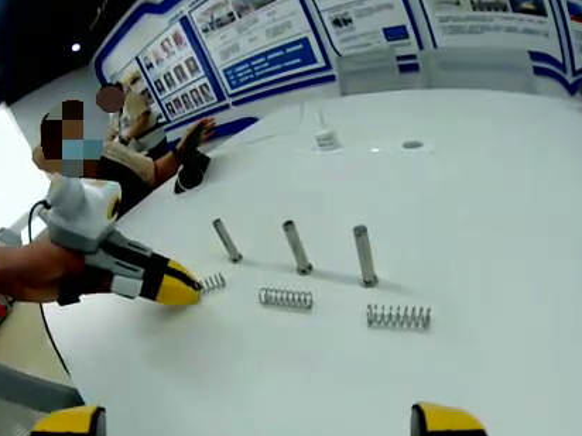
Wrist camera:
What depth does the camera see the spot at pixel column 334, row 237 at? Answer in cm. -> about 33.6 cm
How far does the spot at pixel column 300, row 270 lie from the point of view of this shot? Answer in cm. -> about 29.8 cm
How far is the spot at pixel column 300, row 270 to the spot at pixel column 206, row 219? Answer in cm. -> about 25.9 cm
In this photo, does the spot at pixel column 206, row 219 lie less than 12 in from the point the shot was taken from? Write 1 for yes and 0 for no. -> 0
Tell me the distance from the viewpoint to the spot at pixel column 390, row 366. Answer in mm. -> about 182 mm
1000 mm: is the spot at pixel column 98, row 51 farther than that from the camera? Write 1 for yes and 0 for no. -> 1
